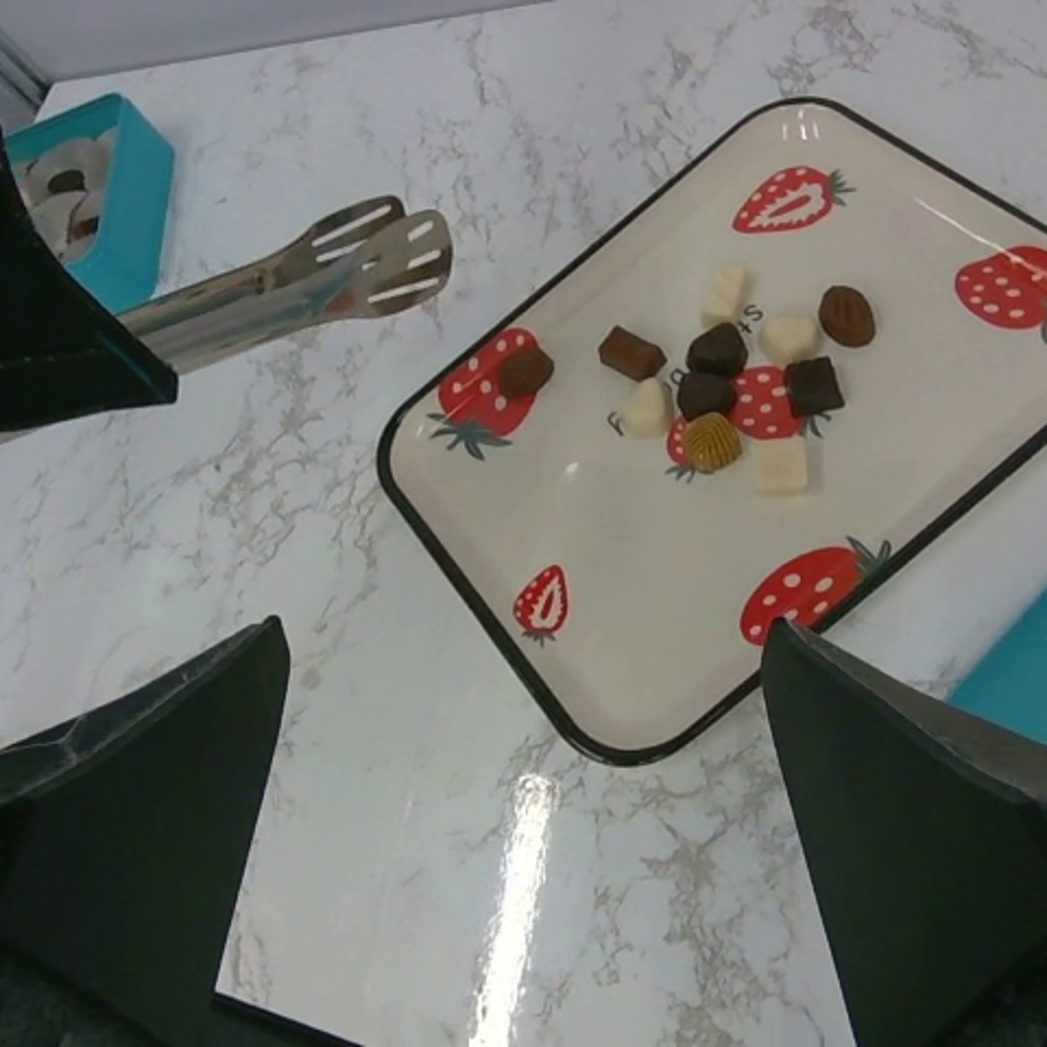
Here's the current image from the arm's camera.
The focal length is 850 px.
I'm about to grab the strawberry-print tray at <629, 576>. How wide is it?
355 mm
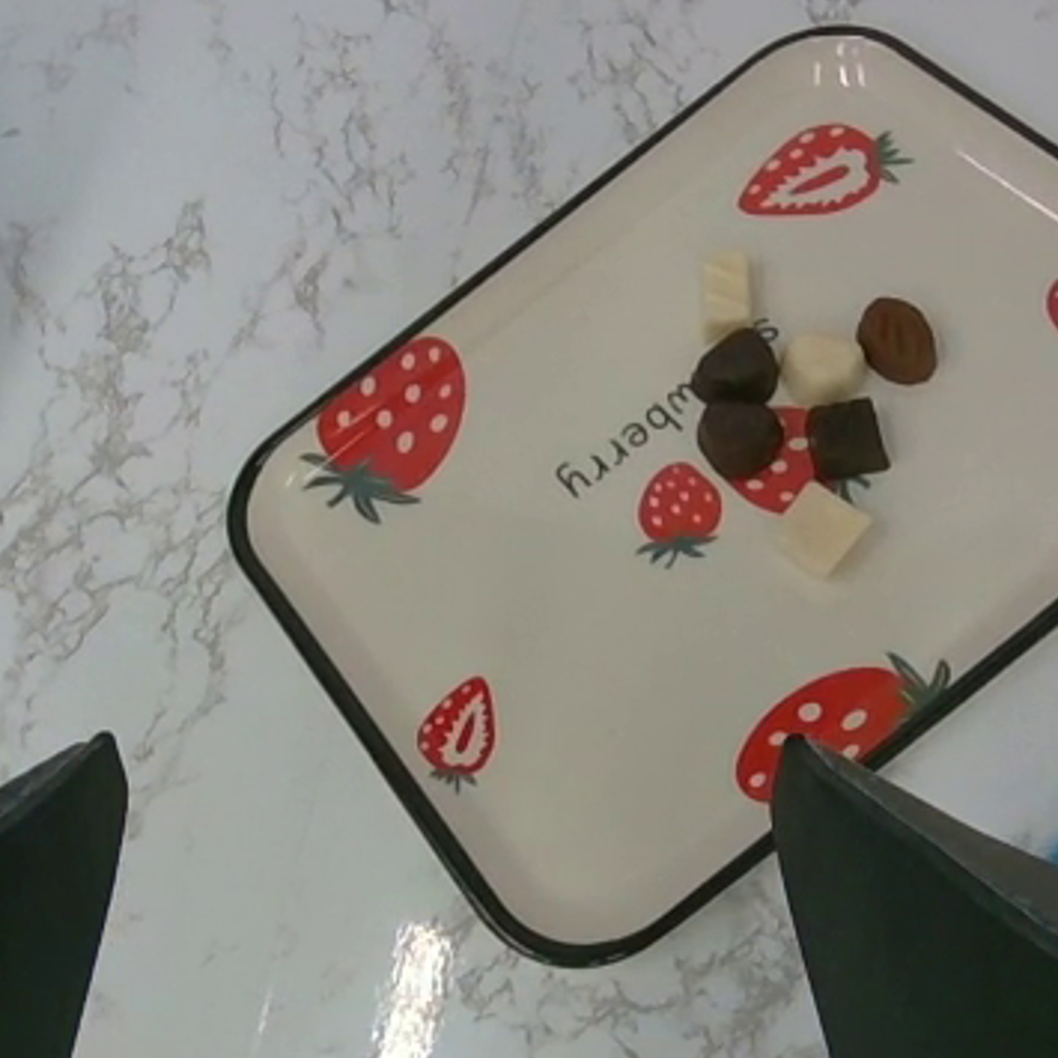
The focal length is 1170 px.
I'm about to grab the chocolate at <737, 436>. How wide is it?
31 mm
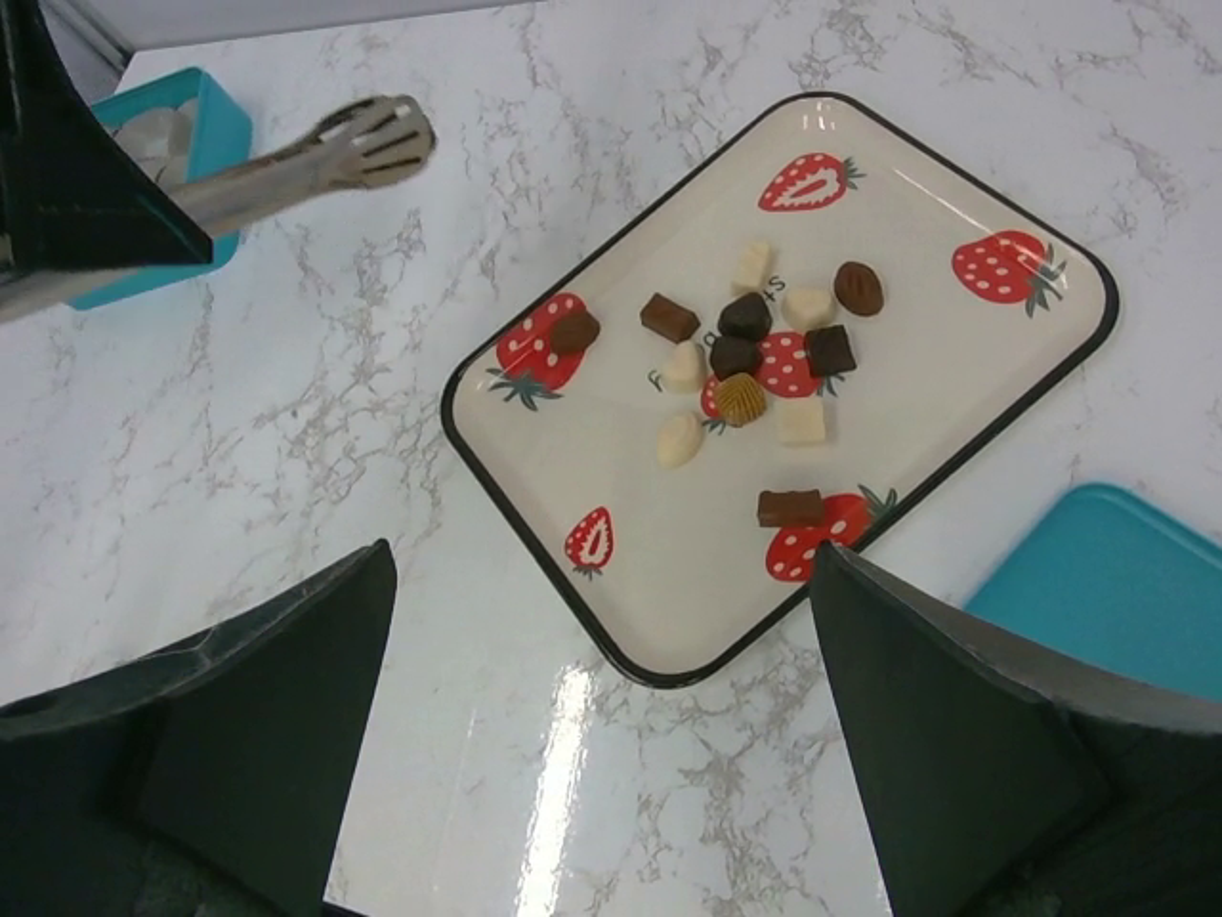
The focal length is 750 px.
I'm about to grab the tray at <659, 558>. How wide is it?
354 mm
